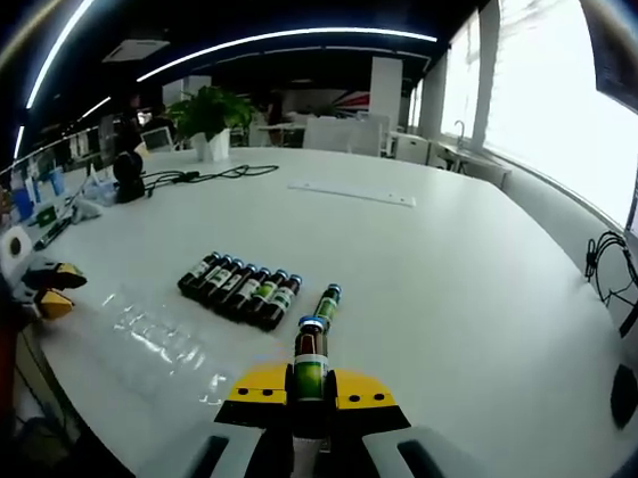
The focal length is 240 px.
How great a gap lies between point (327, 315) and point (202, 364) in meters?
0.120

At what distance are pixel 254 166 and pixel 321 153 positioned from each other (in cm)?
38.7

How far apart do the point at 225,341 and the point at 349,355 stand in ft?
0.364

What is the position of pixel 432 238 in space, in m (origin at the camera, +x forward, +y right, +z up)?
(0.380, 0.194, 0.002)

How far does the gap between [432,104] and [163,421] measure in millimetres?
5639

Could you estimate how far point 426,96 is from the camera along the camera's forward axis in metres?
4.513

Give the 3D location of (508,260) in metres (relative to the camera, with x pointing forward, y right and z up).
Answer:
(0.331, 0.340, -0.033)

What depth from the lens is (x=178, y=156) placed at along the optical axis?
1087mm

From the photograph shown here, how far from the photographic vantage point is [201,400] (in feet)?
0.445

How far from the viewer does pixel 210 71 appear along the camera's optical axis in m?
4.613

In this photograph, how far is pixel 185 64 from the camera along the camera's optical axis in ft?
12.708

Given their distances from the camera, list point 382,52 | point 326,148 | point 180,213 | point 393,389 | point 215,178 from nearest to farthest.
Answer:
point 393,389, point 180,213, point 215,178, point 326,148, point 382,52

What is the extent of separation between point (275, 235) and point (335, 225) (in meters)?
0.103

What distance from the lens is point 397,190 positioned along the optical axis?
60.5cm

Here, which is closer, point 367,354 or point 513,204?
point 367,354

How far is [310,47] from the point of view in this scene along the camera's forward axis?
13.302 feet

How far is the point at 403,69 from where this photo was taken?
15.138 feet

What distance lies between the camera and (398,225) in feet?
1.366

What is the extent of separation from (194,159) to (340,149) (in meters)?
0.830

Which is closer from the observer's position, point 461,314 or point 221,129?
point 461,314

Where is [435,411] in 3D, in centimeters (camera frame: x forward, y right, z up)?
(13.4, 9.1, -13.3)

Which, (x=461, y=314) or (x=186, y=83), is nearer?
(x=461, y=314)

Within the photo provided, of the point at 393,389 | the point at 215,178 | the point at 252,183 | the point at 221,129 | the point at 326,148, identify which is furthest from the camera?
the point at 326,148
